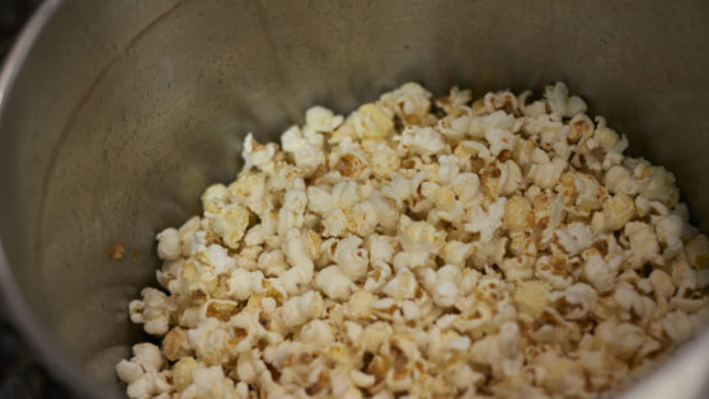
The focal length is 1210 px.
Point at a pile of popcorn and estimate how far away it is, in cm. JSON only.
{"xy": [417, 281], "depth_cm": 53.4}
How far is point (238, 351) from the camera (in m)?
0.524
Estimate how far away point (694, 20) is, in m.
0.505
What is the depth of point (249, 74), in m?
0.583
